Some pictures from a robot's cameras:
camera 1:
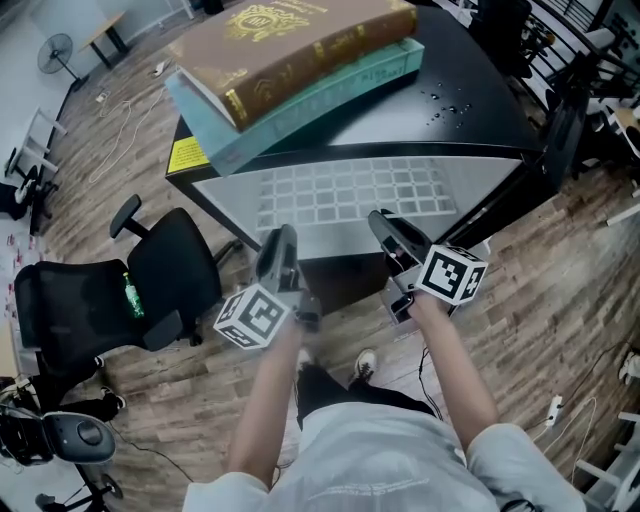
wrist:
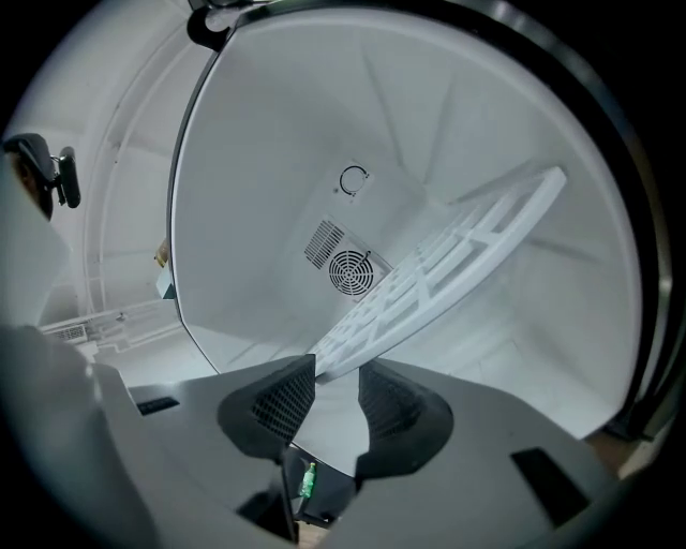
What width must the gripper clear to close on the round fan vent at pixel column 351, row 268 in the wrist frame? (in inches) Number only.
3.0
